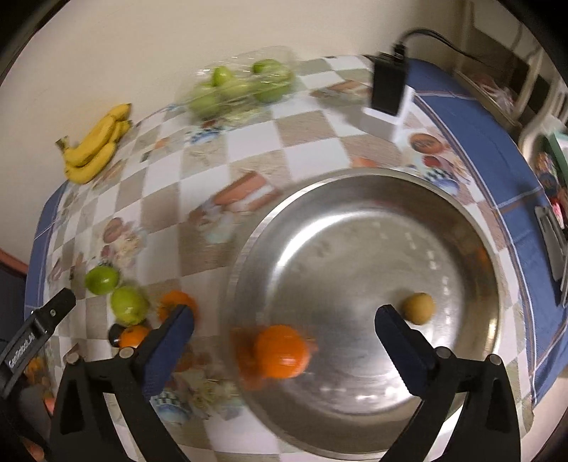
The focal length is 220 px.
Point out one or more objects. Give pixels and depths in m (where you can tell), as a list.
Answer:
- small yellow-brown fruit (418, 308): 0.136 m
- steel tray (472, 227)

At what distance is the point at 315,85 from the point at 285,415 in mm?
411

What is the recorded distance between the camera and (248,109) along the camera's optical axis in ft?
0.91

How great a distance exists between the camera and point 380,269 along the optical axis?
171mm

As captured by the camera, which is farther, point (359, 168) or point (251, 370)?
point (359, 168)

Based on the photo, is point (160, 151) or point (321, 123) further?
point (160, 151)

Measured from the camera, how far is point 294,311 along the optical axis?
17.2 cm

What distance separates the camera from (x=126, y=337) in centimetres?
15.8

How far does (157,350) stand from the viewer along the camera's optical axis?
68 millimetres

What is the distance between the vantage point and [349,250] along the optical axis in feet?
0.59

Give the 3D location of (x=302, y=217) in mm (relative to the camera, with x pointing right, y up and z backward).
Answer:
(16, 23, -183)

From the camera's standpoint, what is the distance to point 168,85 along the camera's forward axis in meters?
0.31

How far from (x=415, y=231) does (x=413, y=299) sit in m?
0.07

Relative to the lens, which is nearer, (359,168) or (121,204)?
(359,168)

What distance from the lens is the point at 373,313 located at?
0.527 feet

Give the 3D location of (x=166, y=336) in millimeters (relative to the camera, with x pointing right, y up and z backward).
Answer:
(-50, -39, -77)

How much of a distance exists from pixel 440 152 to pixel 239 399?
0.34m

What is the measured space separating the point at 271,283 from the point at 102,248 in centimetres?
26.7
